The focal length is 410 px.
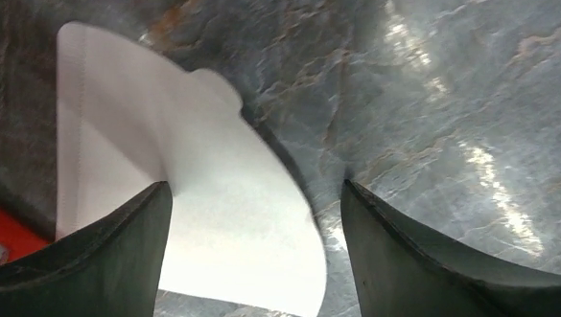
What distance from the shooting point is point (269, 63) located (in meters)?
0.124

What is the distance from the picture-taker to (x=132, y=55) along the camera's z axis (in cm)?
12.2

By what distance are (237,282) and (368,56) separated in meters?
0.113

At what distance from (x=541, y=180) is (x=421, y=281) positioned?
9.9 cm

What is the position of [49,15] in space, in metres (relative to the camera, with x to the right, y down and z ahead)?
(-0.067, -0.042, 0.115)

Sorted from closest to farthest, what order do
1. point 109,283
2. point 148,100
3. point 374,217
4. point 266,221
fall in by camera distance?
point 109,283
point 374,217
point 148,100
point 266,221

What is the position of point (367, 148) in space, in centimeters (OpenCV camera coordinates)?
(3.0, -0.3, 14.2)

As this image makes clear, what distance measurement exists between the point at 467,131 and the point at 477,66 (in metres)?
0.023

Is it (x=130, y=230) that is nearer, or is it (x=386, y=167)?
(x=130, y=230)

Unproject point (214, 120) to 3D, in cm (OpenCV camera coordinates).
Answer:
(-2.2, -1.3, 13.5)

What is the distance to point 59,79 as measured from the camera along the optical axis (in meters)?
0.126

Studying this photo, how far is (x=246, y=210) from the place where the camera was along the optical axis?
0.519ft

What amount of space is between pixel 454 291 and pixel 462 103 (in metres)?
0.083

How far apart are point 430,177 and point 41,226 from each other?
15.2 cm

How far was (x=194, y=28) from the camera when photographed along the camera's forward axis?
0.386 feet

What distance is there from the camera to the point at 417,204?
0.515 feet

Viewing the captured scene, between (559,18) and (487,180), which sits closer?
(559,18)

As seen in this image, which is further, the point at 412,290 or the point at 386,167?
the point at 386,167

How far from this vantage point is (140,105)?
0.132 metres

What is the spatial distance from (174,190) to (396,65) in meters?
0.089

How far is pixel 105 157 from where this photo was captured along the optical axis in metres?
0.144

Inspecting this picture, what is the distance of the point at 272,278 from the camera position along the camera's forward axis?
7.11 inches

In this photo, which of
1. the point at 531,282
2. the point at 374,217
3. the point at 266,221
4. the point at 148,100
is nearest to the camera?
the point at 531,282
